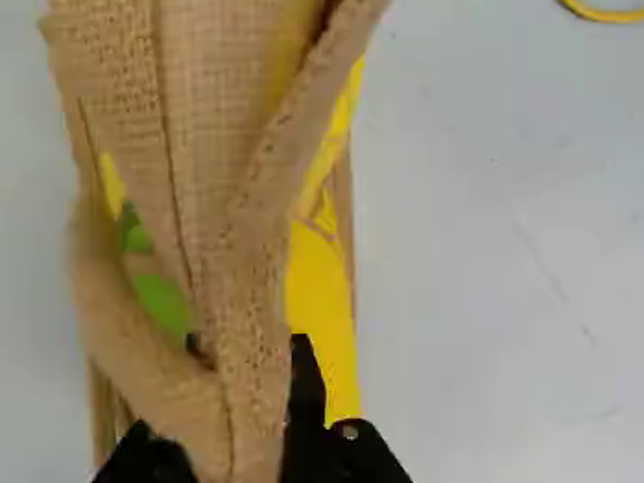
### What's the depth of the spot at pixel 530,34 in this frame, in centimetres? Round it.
The range from the camera to the spot at pixel 530,34 is 54 cm.

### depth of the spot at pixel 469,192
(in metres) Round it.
From where the picture was taken, the spot at pixel 469,192 is about 0.57 m away.

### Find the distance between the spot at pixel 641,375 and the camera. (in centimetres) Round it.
The spot at pixel 641,375 appears at a camera distance of 66 cm.

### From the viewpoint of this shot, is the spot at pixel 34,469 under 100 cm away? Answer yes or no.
yes

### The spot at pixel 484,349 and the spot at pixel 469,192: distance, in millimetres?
The 3D distance between the spot at pixel 484,349 and the spot at pixel 469,192 comes to 209 mm.

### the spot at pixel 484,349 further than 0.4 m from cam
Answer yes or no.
yes

